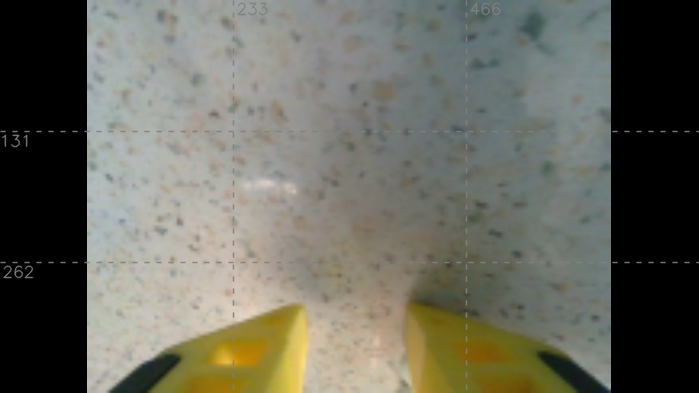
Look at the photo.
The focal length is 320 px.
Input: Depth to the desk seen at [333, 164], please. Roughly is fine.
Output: Somewhere near 7 cm.
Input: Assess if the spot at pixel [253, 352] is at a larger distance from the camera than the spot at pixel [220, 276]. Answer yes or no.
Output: No.
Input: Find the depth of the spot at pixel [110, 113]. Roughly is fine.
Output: Estimated at 8 cm.
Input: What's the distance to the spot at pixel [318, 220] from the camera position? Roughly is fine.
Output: Approximately 8 cm.
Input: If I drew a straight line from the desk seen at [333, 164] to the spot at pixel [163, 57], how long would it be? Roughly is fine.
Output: I'd say 4 cm.
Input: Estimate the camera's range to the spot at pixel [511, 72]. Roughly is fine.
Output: The spot at pixel [511, 72] sits about 6 cm away.
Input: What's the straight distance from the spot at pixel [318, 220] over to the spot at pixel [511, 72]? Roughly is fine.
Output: Straight line: 5 cm.
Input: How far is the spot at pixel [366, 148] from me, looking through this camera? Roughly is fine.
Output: 7 cm or so.
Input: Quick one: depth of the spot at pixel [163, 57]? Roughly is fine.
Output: Looks like 7 cm.
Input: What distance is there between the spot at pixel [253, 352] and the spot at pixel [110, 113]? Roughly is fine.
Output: They're about 7 cm apart.
